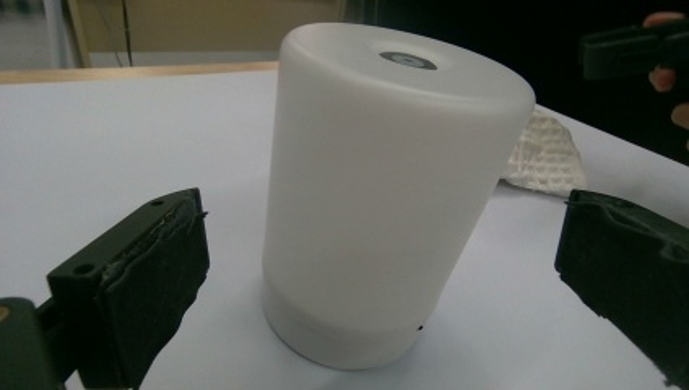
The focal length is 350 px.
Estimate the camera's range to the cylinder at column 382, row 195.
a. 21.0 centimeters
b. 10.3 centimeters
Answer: b. 10.3 centimeters
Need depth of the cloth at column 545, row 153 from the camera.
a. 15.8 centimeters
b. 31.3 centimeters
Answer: b. 31.3 centimeters
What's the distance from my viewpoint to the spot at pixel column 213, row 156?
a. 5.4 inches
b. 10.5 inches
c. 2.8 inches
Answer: b. 10.5 inches
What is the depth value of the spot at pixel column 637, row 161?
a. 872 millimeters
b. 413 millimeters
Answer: b. 413 millimeters
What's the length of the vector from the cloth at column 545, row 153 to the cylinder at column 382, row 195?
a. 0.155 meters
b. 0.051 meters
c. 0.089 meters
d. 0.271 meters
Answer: d. 0.271 meters
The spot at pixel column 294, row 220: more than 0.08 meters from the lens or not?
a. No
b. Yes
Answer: b. Yes
